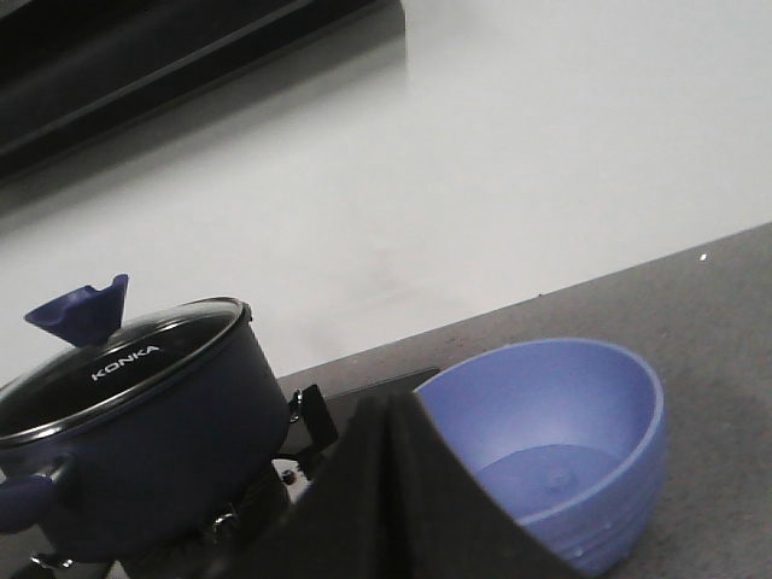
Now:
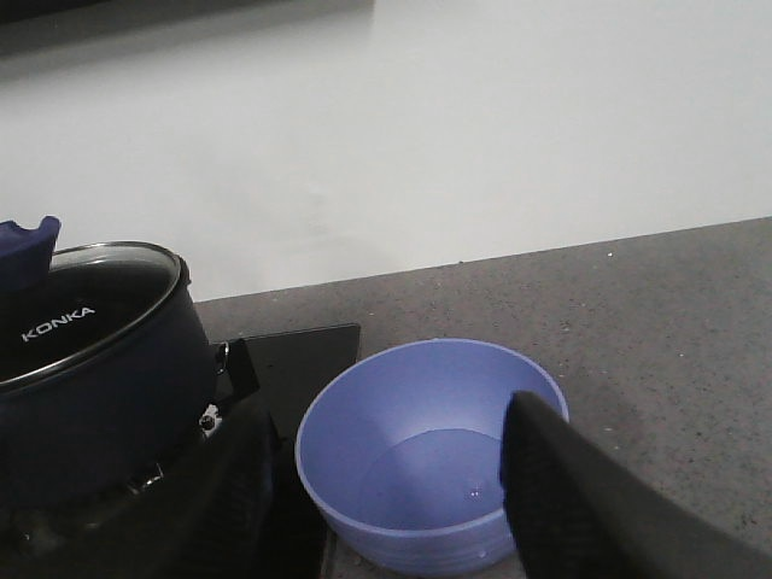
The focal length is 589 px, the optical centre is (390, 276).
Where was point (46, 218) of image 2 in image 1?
[117, 277]
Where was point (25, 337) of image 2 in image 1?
[95, 376]
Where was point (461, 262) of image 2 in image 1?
[540, 295]
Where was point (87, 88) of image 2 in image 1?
[165, 185]
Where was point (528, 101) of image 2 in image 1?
[578, 116]
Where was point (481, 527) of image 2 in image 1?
[569, 512]
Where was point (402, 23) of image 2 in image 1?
[437, 68]
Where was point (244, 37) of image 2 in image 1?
[294, 112]
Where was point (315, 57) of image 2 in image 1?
[361, 116]
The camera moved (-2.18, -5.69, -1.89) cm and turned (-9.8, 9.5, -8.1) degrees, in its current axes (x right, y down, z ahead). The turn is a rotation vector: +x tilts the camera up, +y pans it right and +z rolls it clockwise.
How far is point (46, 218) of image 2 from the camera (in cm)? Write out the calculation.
Match in image 1: (117, 277)
Lens distortion: small
With the camera's turn undone = (117, 277) rotated by (9.8, -9.5, 8.1) degrees = (-10, 119)
Shift in y = 119 − 218 = -99 px
Pixels from centre = 119 − 276 = -157 px
Depth = (focal length × move down − pixels from centre × move ahead) / shift = (589 × (-5.69) − (-157) × (-1.89)) / (-99) = (-3351.41 − 296.73) / (-99) = -3648.14 / (-99) = 36.8 cm
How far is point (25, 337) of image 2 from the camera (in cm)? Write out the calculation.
Match in image 1: (95, 376)
Lens distortion: small
With the camera's turn undone = (95, 376) rotated by (9.8, -9.5, 8.1) degrees = (-41, 226)
Shift in y = 226 − 337 = -111 px
Pixels from centre = 226 − 276 = -50 px
Depth = (focal length × move down − pixels from centre × move ahead) / shift = (589 × (-5.69) − (-50) × (-1.89)) / (-111) = (-3351.41 − 94.5) / (-111) = -3445.91 / (-111) = 31.0 cm
